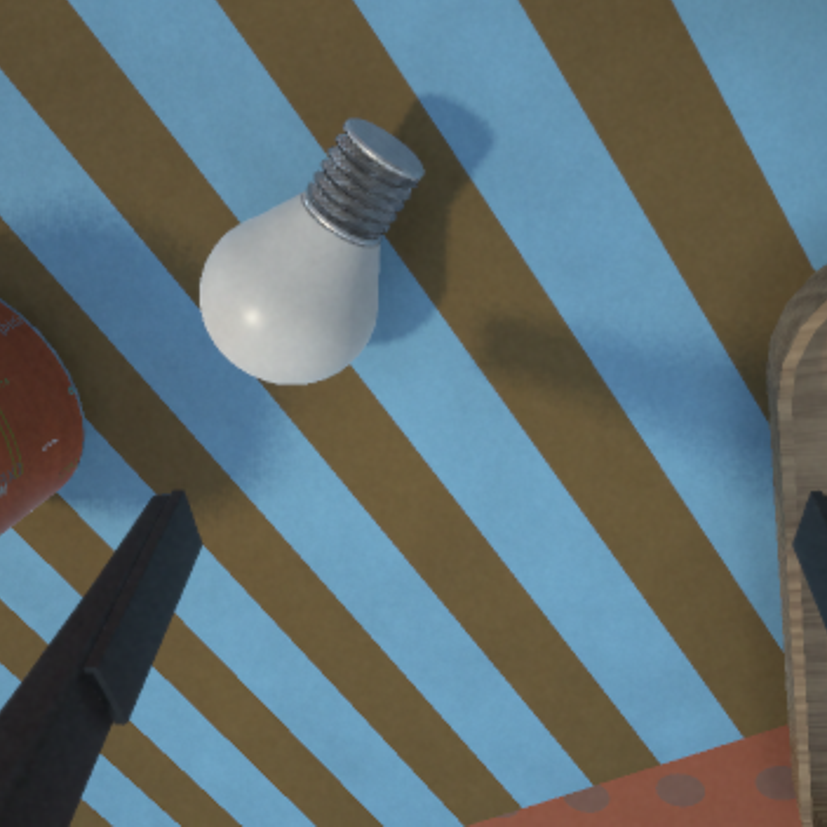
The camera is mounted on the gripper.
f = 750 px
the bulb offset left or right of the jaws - Left 3 cm
